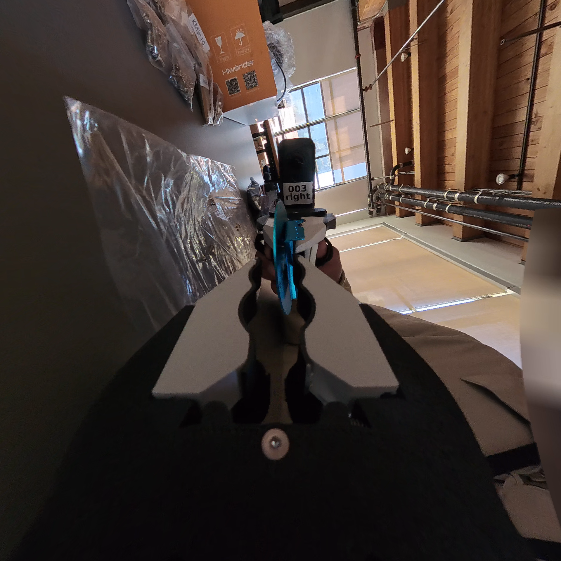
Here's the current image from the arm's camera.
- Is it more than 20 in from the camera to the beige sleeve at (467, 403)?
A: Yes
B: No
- B: No
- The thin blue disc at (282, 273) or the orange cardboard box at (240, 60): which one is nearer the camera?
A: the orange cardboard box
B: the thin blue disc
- B: the thin blue disc
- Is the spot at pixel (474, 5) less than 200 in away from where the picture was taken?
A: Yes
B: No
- A: Yes
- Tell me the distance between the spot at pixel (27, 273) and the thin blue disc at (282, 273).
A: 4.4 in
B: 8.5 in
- A: 4.4 in
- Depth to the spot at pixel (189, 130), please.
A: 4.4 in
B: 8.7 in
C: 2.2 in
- B: 8.7 in
